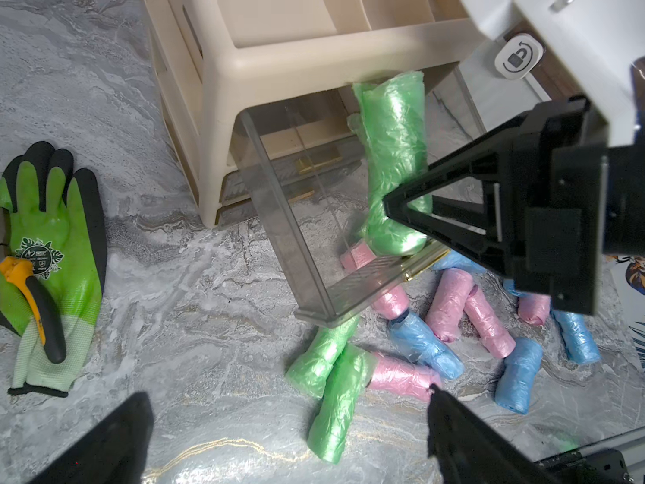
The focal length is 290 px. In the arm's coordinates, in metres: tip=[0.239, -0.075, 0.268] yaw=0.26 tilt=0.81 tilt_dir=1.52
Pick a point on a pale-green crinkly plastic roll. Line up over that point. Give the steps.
Pale-green crinkly plastic roll: pixel (389, 126)
Spot straight below the gripper: (223, 358)
Gap right in the picture: about 0.076 m
Gap up in the picture: about 0.143 m
Picture right, in the arm's axes = (cos(yaw), sin(yaw)) = (cos(0.26), sin(0.26)) = (0.966, 0.257)
Picture up, in the arm's axes = (-sin(yaw), cos(yaw)) = (-0.257, 0.966)
Move = gap right * picture right + gap up * picture up = 0.076 * (0.966, 0.257) + 0.143 * (-0.257, 0.966) = (0.037, 0.158) m
New position = tip + move = (0.239, -0.075) + (0.037, 0.158) = (0.276, 0.083) m
Length of the move = sqrt(0.037^2 + 0.158^2) = 0.162 m
Lined up before the move (within 0.02 m)? 0.162 >= 0.02, so no
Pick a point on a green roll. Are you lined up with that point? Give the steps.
Green roll: pixel (352, 373)
Spot straight below the gripper: (223, 358)
Gap right in the picture: about 0.146 m
Gap up in the picture: about -0.016 m
Picture right, in the arm's axes = (cos(yaw), sin(yaw)) = (cos(0.26), sin(0.26)) = (0.966, 0.257)
Picture up, in the arm's axes = (-sin(yaw), cos(yaw)) = (-0.257, 0.966)
Move = gap right * picture right + gap up * picture up = 0.146 * (0.966, 0.257) + (-0.016) * (-0.257, 0.966) = (0.145, 0.022) m
New position = tip + move = (0.239, -0.075) + (0.145, 0.022) = (0.384, -0.053) m
Length of the move = sqrt(0.145^2 + 0.022^2) = 0.147 m
Lined up (within 0.02 m)? 0.147 >= 0.02, so no
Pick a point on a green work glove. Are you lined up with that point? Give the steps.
Green work glove: pixel (50, 200)
Spot straight below the gripper: (223, 358)
Gap right in the picture: about -0.188 m
Gap up in the picture: about 0.150 m
Picture right, in the arm's axes = (cos(yaw), sin(yaw)) = (cos(0.26), sin(0.26)) = (0.966, 0.257)
Picture up, in the arm's axes = (-sin(yaw), cos(yaw)) = (-0.257, 0.966)
Move = gap right * picture right + gap up * picture up = -0.188 * (0.966, 0.257) + 0.150 * (-0.257, 0.966) = (-0.220, 0.097) m
New position = tip + move = (0.239, -0.075) + (-0.220, 0.097) = (0.019, 0.022) m
Length of the move = sqrt((-0.220)^2 + 0.097^2) = 0.240 m
Lined up (within 0.02 m)? 0.240 >= 0.02, so no
